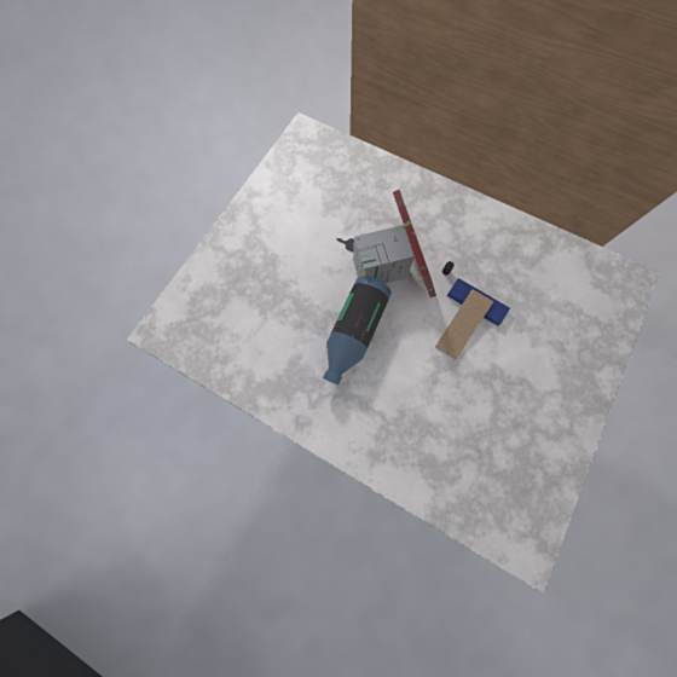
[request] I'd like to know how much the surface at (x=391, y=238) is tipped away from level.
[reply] About 0°
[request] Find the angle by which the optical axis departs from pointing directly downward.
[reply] About 16°
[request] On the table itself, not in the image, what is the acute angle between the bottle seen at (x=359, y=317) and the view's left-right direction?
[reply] About 66°
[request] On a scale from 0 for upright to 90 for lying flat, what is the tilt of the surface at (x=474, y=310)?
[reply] About 81°
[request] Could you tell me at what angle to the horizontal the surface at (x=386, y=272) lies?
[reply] About 90°
